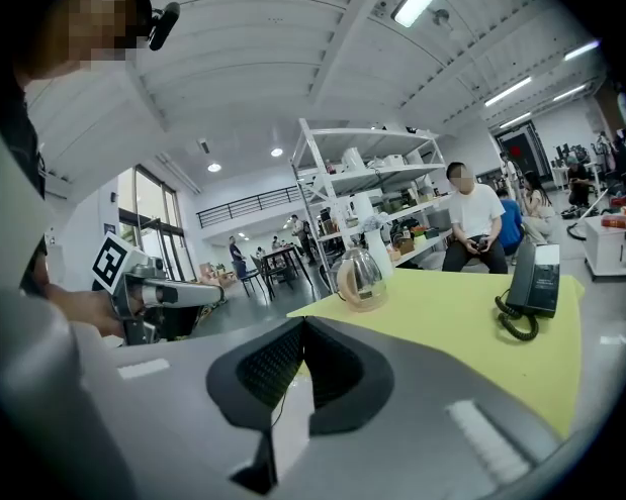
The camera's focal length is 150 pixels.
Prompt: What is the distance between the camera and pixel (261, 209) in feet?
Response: 21.4 feet

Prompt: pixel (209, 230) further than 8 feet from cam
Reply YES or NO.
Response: YES

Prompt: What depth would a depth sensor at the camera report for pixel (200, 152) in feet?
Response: 13.2 feet

